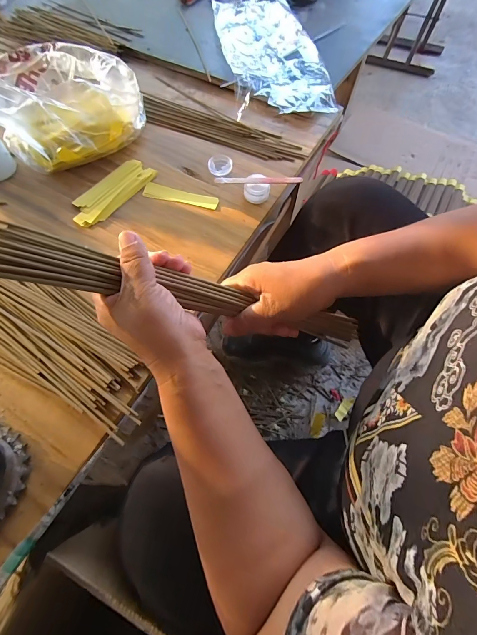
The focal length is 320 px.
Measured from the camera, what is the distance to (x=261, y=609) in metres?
0.227

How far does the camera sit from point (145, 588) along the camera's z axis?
286 mm

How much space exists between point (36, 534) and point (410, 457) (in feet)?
1.018

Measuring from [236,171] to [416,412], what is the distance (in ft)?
1.332

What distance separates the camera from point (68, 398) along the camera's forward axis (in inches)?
13.18

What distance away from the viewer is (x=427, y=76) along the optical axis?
48.11 inches

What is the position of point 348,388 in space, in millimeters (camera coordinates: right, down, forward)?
(249, 156, 786)

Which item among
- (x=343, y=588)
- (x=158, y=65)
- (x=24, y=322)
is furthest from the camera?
(x=158, y=65)

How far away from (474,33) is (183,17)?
145.0cm

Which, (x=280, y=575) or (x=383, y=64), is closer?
(x=280, y=575)

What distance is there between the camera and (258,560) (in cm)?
23.2

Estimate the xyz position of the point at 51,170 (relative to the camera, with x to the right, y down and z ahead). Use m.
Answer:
(-0.286, -0.226, 0.447)

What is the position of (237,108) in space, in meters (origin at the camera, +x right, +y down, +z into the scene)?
(-0.003, -0.365, 0.519)

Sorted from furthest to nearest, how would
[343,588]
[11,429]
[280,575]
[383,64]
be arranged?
[383,64] → [11,429] → [280,575] → [343,588]

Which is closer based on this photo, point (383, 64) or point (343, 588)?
point (343, 588)

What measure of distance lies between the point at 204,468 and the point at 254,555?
0.061 m

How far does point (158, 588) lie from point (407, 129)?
136.5 centimetres

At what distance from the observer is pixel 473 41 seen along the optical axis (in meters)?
1.314

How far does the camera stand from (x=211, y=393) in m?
0.244

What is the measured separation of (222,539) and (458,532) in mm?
146

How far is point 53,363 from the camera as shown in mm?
345

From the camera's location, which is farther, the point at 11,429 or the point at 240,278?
the point at 11,429

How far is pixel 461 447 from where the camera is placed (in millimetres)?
179
